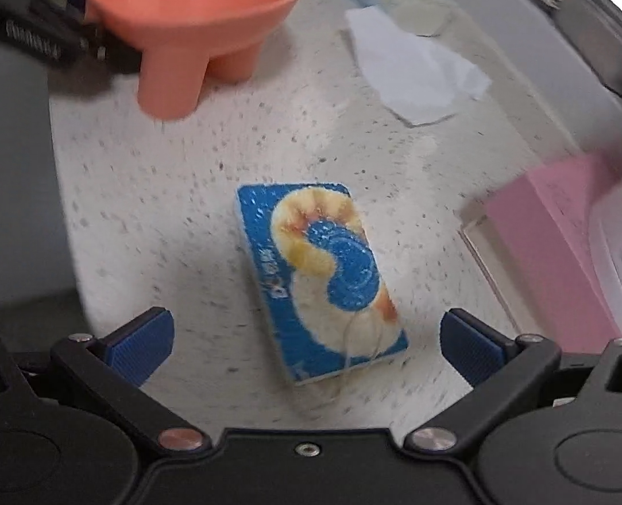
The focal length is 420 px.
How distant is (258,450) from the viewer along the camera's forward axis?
0.188 feet

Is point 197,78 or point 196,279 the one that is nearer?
point 196,279

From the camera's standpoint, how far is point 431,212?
0.921 feet

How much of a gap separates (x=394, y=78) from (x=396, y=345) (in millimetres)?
235

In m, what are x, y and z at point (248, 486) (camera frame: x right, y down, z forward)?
(-0.008, 0.031, 0.050)

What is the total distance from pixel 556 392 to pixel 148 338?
10.5 centimetres

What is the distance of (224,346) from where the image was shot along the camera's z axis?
7.40 inches

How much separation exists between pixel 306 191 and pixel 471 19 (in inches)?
13.10

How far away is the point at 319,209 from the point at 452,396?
5.02 inches

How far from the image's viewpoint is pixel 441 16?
0.404m

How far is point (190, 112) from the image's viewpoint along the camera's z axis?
244 millimetres

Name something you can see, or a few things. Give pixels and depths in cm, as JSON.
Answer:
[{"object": "sponge", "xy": [323, 279], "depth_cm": 21.2}, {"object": "counter", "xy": [190, 171], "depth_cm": 22.6}]

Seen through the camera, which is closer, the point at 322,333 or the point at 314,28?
the point at 322,333

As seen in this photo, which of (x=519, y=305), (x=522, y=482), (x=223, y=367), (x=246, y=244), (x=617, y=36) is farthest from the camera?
(x=617, y=36)

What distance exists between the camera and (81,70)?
23.0 centimetres

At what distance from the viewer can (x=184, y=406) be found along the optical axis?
0.169 meters

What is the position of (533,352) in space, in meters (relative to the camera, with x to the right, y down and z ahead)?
(0.049, 0.023, 0.084)

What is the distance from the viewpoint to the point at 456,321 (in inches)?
4.89
